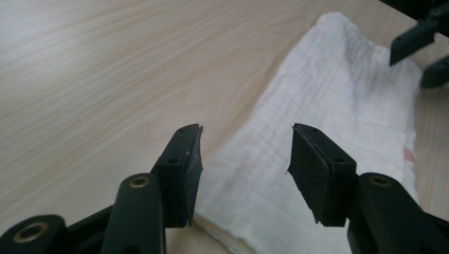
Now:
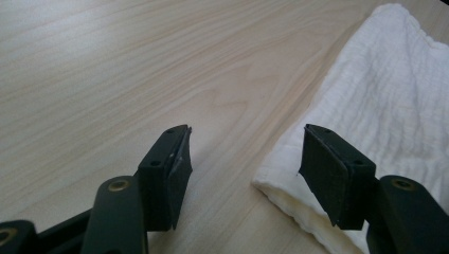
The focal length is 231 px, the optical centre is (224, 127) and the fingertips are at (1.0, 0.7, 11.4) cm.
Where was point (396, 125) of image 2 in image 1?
[334, 132]
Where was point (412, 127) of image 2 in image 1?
[350, 133]
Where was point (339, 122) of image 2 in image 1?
[270, 138]
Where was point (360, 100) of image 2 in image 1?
[295, 112]
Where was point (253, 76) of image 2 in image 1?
[192, 102]
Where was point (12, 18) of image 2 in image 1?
out of view
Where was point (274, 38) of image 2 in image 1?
[216, 59]
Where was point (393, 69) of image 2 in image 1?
[333, 77]
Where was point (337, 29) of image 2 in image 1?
[281, 42]
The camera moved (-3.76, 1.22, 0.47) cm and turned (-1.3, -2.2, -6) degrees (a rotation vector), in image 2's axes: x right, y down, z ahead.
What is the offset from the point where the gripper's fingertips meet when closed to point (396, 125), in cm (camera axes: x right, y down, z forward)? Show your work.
Same point in image 1: (334, 132)
Lens distortion: small
Without the rotation = (334, 132) rotated by (1.3, 2.2, 6) degrees = (344, 139)
Parallax in x = 344 − 396 = -52 px
Pixels from centre = 344 − 224 = 120 px
Depth = (focal length × move right − pixels from centre × move ahead) ÷ parallax = (231 × (-3.76) − 120 × 0.47) ÷ (-52) = (-868.56 − 56.4) ÷ (-52) = -924.96 ÷ (-52) = 17.8 cm
Right of the camera ≈ 13.4 cm
Down from the camera ≈ -0.1 cm
From the fingertips = (right, down, depth) − fingertips = (13.4, -0.1, 17.8) − (1.0, 0.7, 11.4) = (12.4, -0.8, 6.4) cm
Between the fingers? no
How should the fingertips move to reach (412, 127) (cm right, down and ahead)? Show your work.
Same point in image 1: (350, 133)
Lens distortion: small
Without the rotation = (350, 133) rotated by (1.3, 2.2, 6) degrees = (361, 142)
Parallax in x = 361 − 412 = -51 px
Pixels from centre = 361 − 224 = 137 px
Depth = (focal length × move right − pixels from centre × move ahead) ÷ parallax = (231 × (-3.76) − 137 × 0.47) ÷ (-51) = (-868.56 − 64.39) ÷ (-51) = -932.95 ÷ (-51) = 18.3 cm
Right of the camera ≈ 15.1 cm
Down from the camera ≈ 0.0 cm
From the fingertips = (right, down, depth) − fingertips = (15.1, 0.0, 18.3) − (1.0, 0.7, 11.4) = (14.1, -0.7, 6.9) cm
Between the fingers? no
